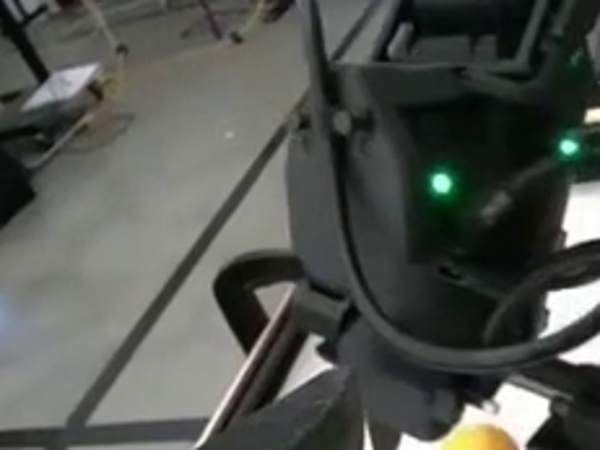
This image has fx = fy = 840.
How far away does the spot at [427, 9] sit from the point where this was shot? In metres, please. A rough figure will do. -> Close to 0.34 metres.
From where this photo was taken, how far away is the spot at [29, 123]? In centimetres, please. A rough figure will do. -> Maybe 430 centimetres.
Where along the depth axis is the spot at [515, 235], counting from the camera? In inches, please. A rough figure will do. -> 12 inches, roughly.
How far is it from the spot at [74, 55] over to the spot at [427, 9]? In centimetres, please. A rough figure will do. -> Best guess: 529 centimetres.
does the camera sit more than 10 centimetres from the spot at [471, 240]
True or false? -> True.
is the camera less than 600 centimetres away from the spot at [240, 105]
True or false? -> True.
